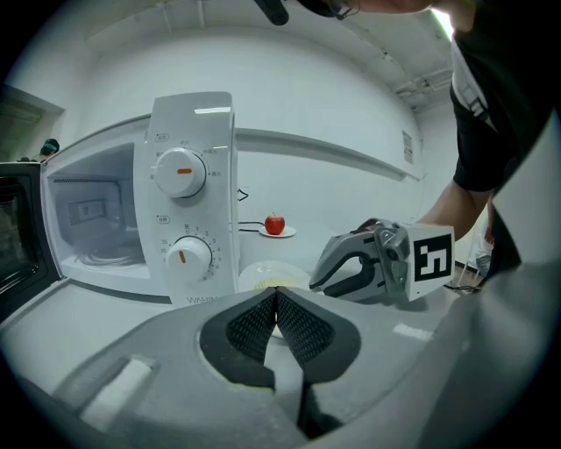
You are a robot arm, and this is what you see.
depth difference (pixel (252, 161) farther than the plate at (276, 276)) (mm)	956
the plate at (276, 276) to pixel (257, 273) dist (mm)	37
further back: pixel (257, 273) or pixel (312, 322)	pixel (257, 273)
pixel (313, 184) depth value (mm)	1414
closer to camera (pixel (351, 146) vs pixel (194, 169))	pixel (194, 169)
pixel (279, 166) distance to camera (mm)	1273
